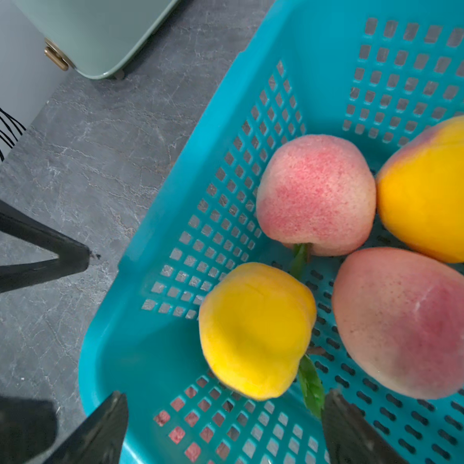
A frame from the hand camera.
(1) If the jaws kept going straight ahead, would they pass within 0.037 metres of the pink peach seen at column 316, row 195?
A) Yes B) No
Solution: B
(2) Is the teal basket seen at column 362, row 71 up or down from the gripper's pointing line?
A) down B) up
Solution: B
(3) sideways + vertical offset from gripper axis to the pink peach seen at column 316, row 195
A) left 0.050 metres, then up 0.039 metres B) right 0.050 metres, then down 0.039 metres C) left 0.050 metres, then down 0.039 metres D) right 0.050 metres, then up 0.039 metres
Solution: D
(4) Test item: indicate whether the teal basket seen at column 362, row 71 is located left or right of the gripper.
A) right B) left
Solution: A
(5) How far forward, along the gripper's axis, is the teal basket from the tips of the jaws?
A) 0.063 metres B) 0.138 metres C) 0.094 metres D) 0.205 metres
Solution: B
